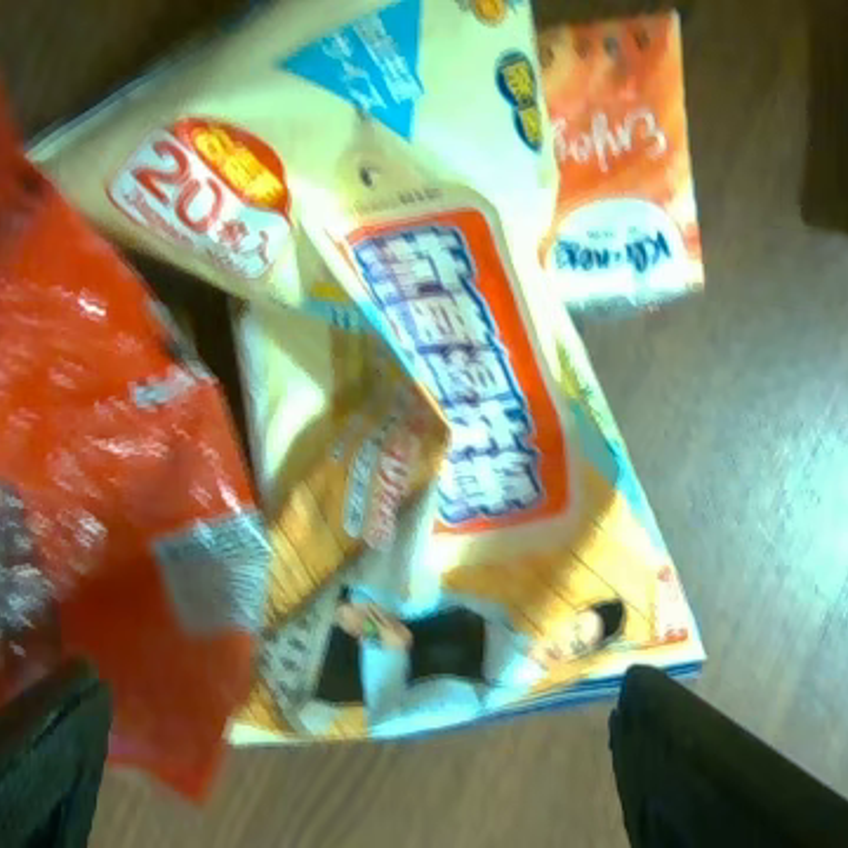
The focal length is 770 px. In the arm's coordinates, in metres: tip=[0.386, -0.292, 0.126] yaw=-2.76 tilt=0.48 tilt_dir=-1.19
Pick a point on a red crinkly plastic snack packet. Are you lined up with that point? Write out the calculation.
Red crinkly plastic snack packet: pixel (62, 521)
Spot straight below the gripper: (355, 579)
Gap right in the picture ≈ -0.064 m
Gap up in the picture ≈ 0.016 m
Picture right, in the arm's axes = (cos(yaw), sin(yaw)) = (cos(-2.76), sin(-2.76)) = (-0.928, -0.372)
Picture up, in the arm's axes = (-sin(yaw), cos(yaw)) = (0.372, -0.928)
Move = gap right · picture right + gap up · picture up = -0.064 · (-0.928, -0.372) + 0.016 · (0.372, -0.928) = (0.065, 0.009) m
Target = tip + move = (0.386, -0.292) + (0.065, 0.009) = (0.451, -0.283) m
Distance to move = √(0.065² + 0.009²) = 0.066 m
Lined up (within 0.02 m)? 0.066 ≥ 0.02, so no
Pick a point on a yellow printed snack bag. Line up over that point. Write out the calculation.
Yellow printed snack bag: pixel (323, 163)
Spot straight below the gripper: (355, 579)
Gap right in the picture ≈ -0.008 m
Gap up in the picture ≈ 0.097 m
Picture right, in the arm's axes = (cos(yaw), sin(yaw)) = (cos(-2.76), sin(-2.76)) = (-0.928, -0.372)
Picture up, in the arm's axes = (-sin(yaw), cos(yaw)) = (0.372, -0.928)
Move = gap right · picture right + gap up · picture up = -0.008 · (-0.928, -0.372) + 0.097 · (0.372, -0.928) = (0.044, -0.087) m
Target = tip + move = (0.386, -0.292) + (0.044, -0.087) = (0.430, -0.379) m
Distance to move = √(0.044² + (-0.087)²) = 0.097 m
Lined up to begin with (within 0.02 m)? 0.097 ≥ 0.02, so no
